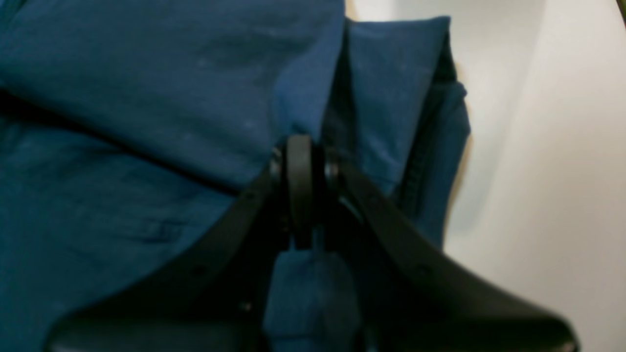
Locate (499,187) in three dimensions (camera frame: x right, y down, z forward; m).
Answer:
(0.113, 0.006, 0.162)

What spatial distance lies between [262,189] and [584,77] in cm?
24.1

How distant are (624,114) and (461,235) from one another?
164mm

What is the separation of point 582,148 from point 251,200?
22.3 cm

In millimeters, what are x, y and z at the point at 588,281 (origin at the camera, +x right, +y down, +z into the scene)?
(173, 67, 166)

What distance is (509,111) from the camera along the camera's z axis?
170 millimetres

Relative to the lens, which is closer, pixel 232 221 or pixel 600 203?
pixel 232 221

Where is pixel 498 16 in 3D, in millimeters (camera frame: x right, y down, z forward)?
(123, -107, 177)

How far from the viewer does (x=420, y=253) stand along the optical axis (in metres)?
0.062

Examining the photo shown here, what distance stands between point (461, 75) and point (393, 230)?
0.469ft

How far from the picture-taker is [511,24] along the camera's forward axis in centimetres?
17.9

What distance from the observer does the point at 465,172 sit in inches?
6.25

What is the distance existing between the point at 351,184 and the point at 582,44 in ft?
0.748

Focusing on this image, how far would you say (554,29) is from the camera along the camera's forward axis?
18.5 centimetres

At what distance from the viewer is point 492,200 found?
0.525ft

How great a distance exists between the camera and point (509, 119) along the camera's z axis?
16.9 cm

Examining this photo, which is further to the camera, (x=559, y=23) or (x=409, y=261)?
(x=559, y=23)

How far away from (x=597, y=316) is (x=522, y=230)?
0.076 meters

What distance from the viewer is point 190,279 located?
0.178ft

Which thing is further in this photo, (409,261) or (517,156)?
(517,156)

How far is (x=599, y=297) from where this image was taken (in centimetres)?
16.6
